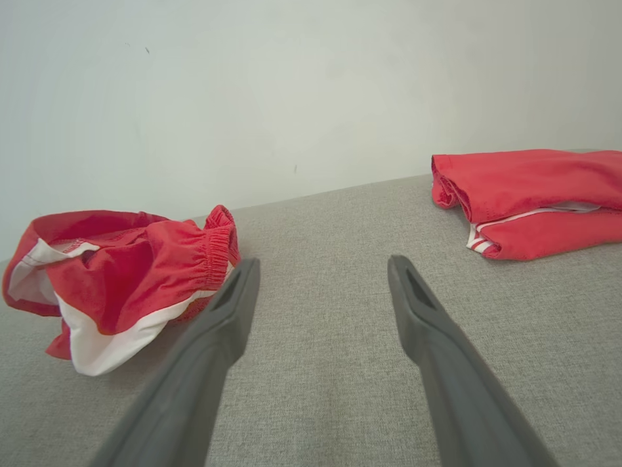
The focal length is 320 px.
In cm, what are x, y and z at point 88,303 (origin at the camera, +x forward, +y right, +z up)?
(20.3, -13.7, -4.3)

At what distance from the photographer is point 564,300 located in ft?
0.631

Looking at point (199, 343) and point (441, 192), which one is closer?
point (199, 343)

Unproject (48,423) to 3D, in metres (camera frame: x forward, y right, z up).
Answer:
(0.216, -0.180, -0.130)

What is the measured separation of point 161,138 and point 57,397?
49.9 cm

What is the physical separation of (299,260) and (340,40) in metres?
0.397

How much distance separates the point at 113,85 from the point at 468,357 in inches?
27.79

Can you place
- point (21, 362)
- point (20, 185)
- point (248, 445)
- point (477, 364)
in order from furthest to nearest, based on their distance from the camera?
1. point (20, 185)
2. point (21, 362)
3. point (248, 445)
4. point (477, 364)

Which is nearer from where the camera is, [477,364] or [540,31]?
[477,364]

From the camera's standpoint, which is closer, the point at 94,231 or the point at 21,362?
the point at 94,231

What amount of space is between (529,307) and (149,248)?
0.862ft

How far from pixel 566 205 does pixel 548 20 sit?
397 mm

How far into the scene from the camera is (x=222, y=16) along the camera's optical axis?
1.721 feet

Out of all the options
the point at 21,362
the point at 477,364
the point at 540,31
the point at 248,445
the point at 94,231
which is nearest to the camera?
the point at 477,364

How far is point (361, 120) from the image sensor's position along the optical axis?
1.862ft

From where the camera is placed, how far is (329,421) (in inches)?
6.65

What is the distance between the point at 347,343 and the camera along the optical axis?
0.679ft

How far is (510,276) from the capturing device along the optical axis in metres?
0.220

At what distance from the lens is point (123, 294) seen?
0.718 ft

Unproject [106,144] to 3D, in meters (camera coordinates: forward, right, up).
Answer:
(0.644, -0.386, 0.167)

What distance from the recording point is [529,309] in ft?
0.636

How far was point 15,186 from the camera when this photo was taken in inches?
27.77

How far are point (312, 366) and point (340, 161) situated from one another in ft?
1.523
